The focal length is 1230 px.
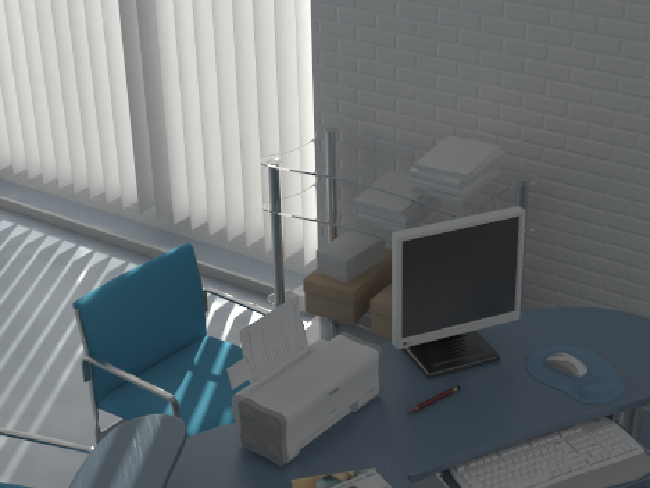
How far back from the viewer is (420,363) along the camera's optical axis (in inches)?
128

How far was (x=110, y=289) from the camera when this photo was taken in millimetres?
3841

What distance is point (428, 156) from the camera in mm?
4034

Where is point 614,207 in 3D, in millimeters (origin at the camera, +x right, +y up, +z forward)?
(966, 120, 4073)

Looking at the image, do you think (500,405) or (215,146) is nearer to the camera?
(500,405)

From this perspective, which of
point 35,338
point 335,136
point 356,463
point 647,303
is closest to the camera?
point 356,463

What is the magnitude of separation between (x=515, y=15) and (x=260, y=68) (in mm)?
1184

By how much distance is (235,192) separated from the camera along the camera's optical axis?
5.20 m

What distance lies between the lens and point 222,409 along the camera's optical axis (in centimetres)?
375

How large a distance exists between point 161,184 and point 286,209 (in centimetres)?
123

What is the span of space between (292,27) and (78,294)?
1.46 meters

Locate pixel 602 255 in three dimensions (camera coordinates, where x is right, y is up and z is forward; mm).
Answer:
(946, -38, 4175)

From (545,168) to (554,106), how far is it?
0.23 meters

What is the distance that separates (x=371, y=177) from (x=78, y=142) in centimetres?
198

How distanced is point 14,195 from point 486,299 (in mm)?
3483

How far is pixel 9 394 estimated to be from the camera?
4.57 m

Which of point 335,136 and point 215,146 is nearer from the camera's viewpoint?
point 335,136

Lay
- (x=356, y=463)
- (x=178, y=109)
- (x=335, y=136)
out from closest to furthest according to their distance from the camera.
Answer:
(x=356, y=463)
(x=335, y=136)
(x=178, y=109)

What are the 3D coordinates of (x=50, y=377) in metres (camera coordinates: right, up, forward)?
(-1.02, -0.50, 4.66)

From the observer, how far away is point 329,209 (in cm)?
434

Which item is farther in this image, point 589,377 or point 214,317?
point 214,317

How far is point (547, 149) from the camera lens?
413 centimetres

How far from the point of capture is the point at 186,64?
5.04 metres
